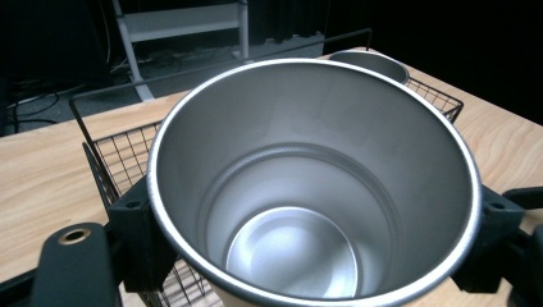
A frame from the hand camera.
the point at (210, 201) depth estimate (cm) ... 9.6
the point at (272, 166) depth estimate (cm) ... 11.4
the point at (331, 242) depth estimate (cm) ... 12.6
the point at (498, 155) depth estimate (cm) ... 37.7
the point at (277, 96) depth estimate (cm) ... 9.2
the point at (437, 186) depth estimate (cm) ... 7.1
